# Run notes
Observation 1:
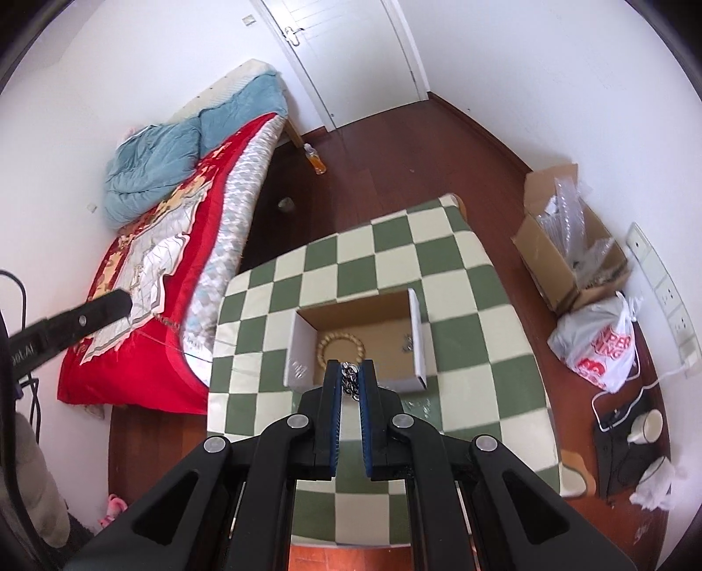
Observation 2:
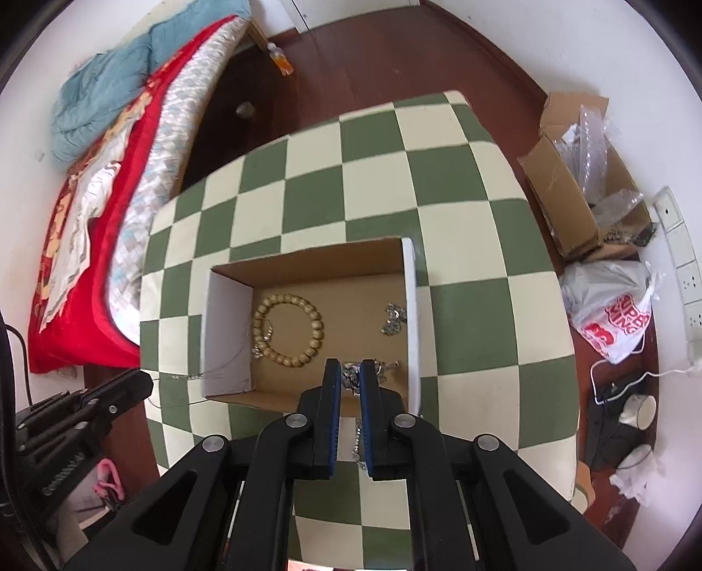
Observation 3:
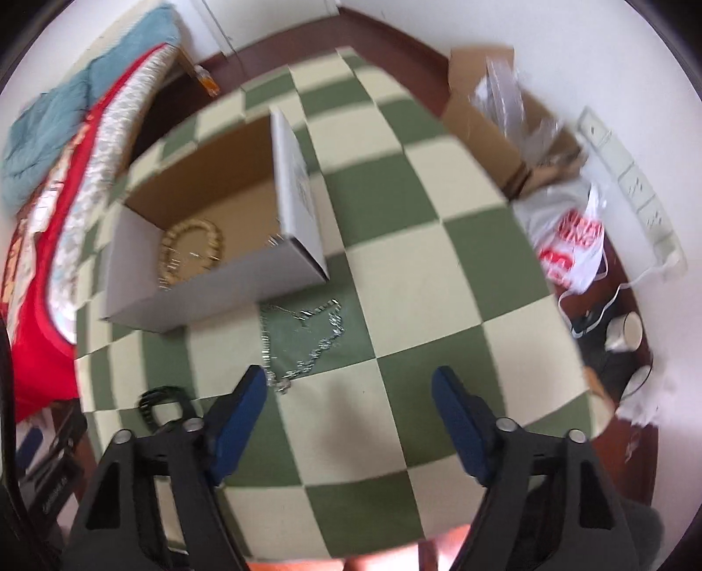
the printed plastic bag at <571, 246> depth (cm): 40.8
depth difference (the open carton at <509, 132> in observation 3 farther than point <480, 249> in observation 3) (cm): 37.2
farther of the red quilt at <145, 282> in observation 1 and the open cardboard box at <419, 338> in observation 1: red quilt
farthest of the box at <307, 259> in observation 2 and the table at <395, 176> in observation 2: table
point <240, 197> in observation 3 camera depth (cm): 22.4
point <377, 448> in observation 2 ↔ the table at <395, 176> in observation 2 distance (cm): 26.2
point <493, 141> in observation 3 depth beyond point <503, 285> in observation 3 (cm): 31.6
